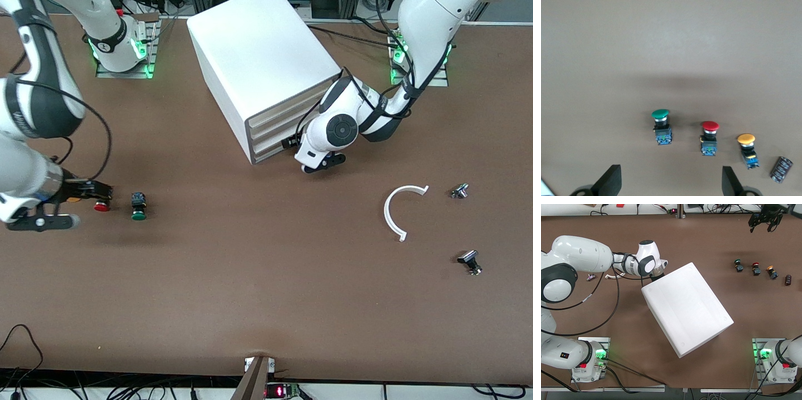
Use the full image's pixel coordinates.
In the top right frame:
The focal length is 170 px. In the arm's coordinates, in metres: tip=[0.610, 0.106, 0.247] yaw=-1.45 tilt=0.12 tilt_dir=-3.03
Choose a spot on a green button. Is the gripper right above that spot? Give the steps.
Green button: pixel (661, 127)
Going straight down, the gripper lands at: (678, 108)
Error right in the picture ≈ -0.040 m
Error up in the picture ≈ -0.039 m
Picture right, in the arm's axes = (cos(yaw), sin(yaw)) = (cos(-1.45), sin(-1.45)) = (0.121, -0.993)
Picture up, in the arm's axes = (-sin(yaw), cos(yaw)) = (0.993, 0.121)
Move = error right * picture right + error up * picture up = -0.040 * (0.121, -0.993) + (-0.039) * (0.993, 0.121) = (-0.044, 0.035) m
Target = tip + move = (0.610, 0.106) + (-0.044, 0.035) = (0.566, 0.141) m
Length of the move = sqrt((-0.044)^2 + 0.035^2) = 0.056 m
Lined up (within 0.02 m)? 0.056 >= 0.02, so no
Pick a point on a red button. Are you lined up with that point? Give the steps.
Red button: pixel (709, 138)
Going straight down, the gripper lands at: (678, 108)
Error right in the picture ≈ 0.071 m
Error up in the picture ≈ -0.069 m
Picture right, in the arm's axes = (cos(yaw), sin(yaw)) = (cos(-1.45), sin(-1.45)) = (0.121, -0.993)
Picture up, in the arm's axes = (-sin(yaw), cos(yaw)) = (0.993, 0.121)
Move = error right * picture right + error up * picture up = 0.071 * (0.121, -0.993) + (-0.069) * (0.993, 0.121) = (-0.060, -0.079) m
Target = tip + move = (0.610, 0.106) + (-0.060, -0.079) = (0.550, 0.027) m
Length of the move = sqrt((-0.060)^2 + (-0.079)^2) = 0.099 m
Lined up (within 0.02 m)? 0.099 >= 0.02, so no
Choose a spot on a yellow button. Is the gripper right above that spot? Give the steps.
Yellow button: pixel (747, 149)
Going straight down, the gripper lands at: (678, 108)
Error right in the picture ≈ 0.161 m
Error up in the picture ≈ -0.098 m
Picture right, in the arm's axes = (cos(yaw), sin(yaw)) = (cos(-1.45), sin(-1.45)) = (0.121, -0.993)
Picture up, in the arm's axes = (-sin(yaw), cos(yaw)) = (0.993, 0.121)
Move = error right * picture right + error up * picture up = 0.161 * (0.121, -0.993) + (-0.098) * (0.993, 0.121) = (-0.078, -0.172) m
Target = tip + move = (0.610, 0.106) + (-0.078, -0.172) = (0.532, -0.066) m
Length of the move = sqrt((-0.078)^2 + (-0.172)^2) = 0.189 m
Lined up (within 0.02 m)? 0.189 >= 0.02, so no
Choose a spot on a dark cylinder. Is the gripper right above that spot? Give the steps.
Dark cylinder: pixel (781, 169)
Going straight down, the gripper lands at: (678, 108)
Error right in the picture ≈ 0.253 m
Error up in the picture ≈ -0.160 m
Picture right, in the arm's axes = (cos(yaw), sin(yaw)) = (cos(-1.45), sin(-1.45)) = (0.121, -0.993)
Picture up, in the arm's axes = (-sin(yaw), cos(yaw)) = (0.993, 0.121)
Move = error right * picture right + error up * picture up = 0.253 * (0.121, -0.993) + (-0.160) * (0.993, 0.121) = (-0.128, -0.271) m
Target = tip + move = (0.610, 0.106) + (-0.128, -0.271) = (0.482, -0.165) m
Length of the move = sqrt((-0.128)^2 + (-0.271)^2) = 0.300 m
Lined up (within 0.02 m)? 0.300 >= 0.02, so no
